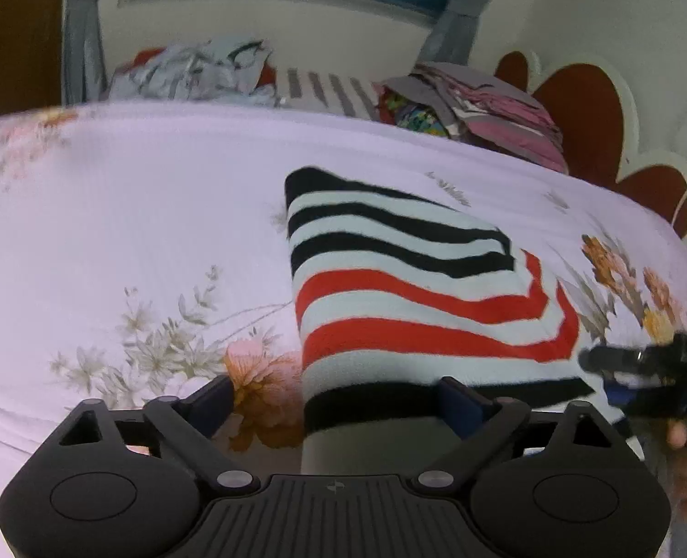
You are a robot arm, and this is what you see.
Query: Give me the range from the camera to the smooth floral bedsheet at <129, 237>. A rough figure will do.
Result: 22 centimetres
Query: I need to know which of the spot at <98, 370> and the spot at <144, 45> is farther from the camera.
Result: The spot at <144, 45>
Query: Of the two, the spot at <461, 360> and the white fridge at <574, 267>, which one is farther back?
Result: White fridge not found
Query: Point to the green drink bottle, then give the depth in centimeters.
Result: No green drink bottle in this image
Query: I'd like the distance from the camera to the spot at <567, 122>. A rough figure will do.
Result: 112 centimetres
